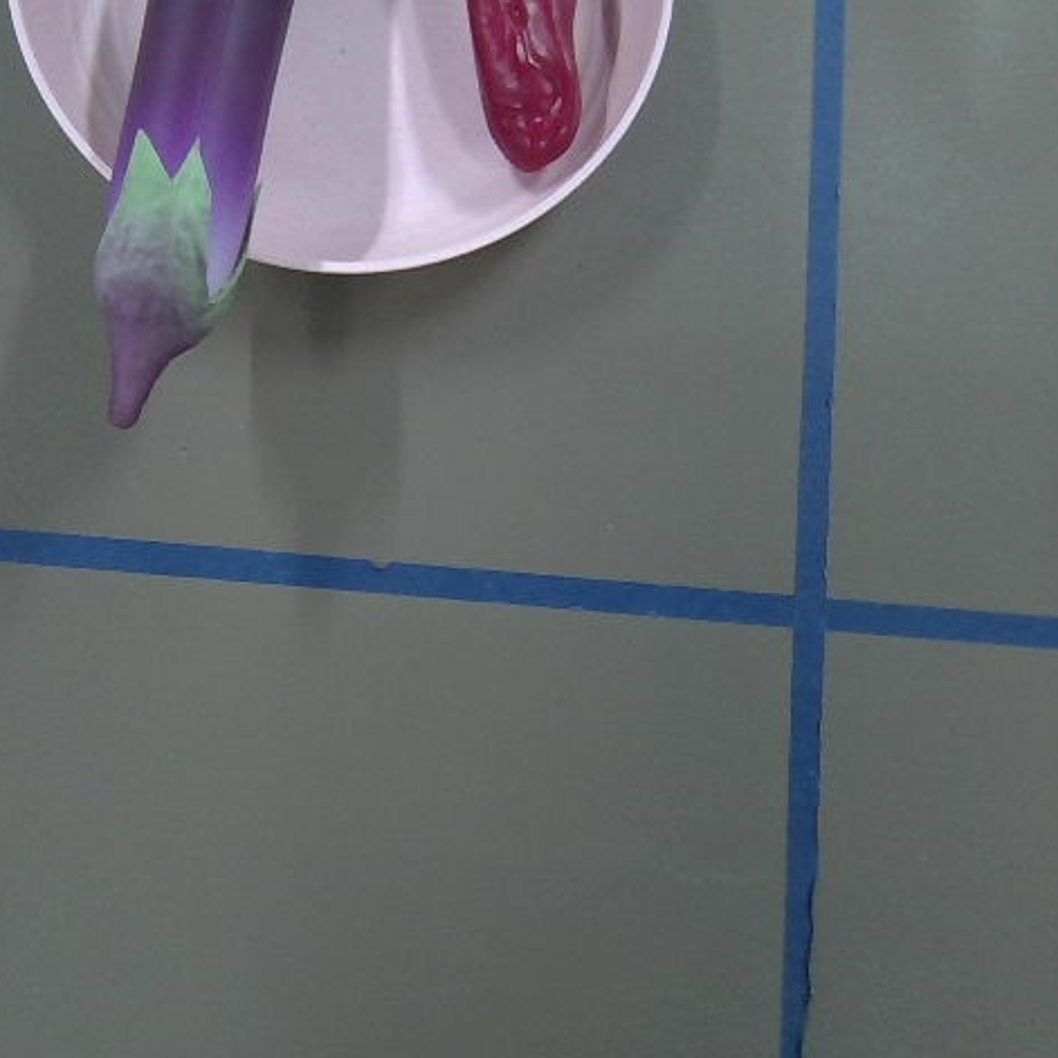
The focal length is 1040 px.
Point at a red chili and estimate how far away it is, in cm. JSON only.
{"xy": [520, 19], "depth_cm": 30.9}
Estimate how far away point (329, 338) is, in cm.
32.5
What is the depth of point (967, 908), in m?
0.32
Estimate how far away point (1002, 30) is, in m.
0.35
